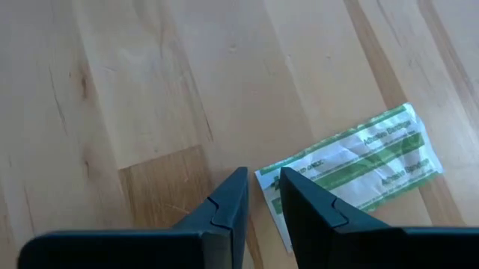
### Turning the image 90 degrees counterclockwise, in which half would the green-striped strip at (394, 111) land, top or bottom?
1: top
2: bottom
1

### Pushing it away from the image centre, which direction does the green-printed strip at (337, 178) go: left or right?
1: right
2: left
1

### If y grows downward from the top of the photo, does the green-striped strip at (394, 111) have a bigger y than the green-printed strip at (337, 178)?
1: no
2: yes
1

